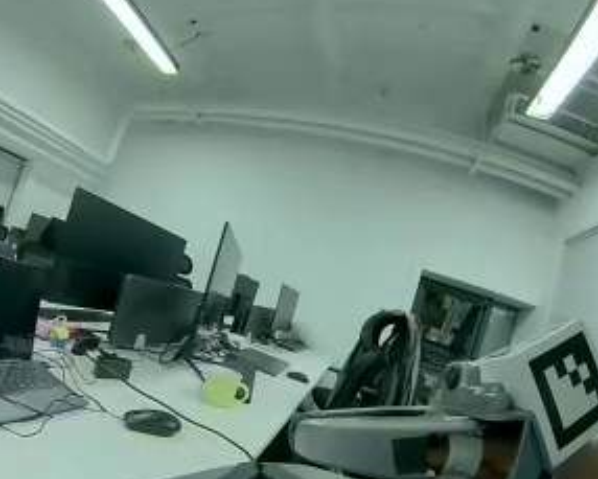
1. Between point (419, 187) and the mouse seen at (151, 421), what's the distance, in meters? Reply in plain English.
The vector from point (419, 187) to the mouse seen at (151, 421) has a length of 3.07 m.
